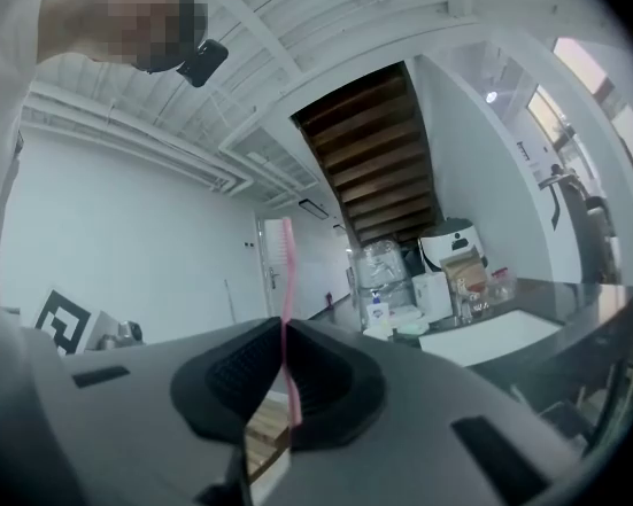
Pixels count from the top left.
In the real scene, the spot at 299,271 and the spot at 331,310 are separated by 148 cm, point to point.
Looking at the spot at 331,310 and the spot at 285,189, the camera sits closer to the spot at 285,189.
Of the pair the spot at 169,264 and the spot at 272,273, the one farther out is the spot at 272,273.
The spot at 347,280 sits 574 cm from the camera.
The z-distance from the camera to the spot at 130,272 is 97 cm.
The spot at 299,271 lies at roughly 337 cm from the camera.
